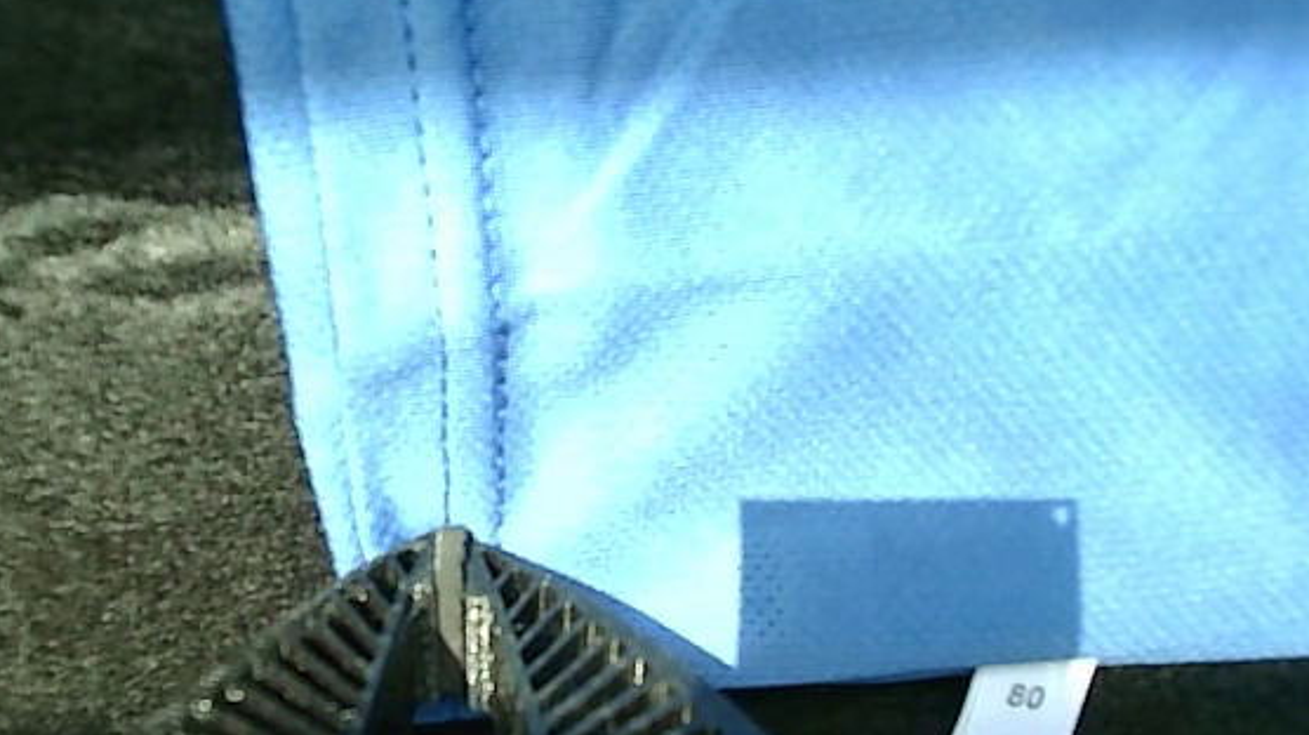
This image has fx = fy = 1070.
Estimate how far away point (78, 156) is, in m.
0.13
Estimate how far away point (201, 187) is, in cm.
12.7
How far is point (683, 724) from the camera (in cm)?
9.4
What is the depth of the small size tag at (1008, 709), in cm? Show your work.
Physical span ≈ 1.6 cm
Endpoints: (961, 706), (1078, 714)
Apparent span = √((1078 − 961)² + (714 − 706)²) = 117 px
Distance = focal length × physical span ÷ apparent span = 1070 × 1.6 ÷ 117 = 14.6 cm
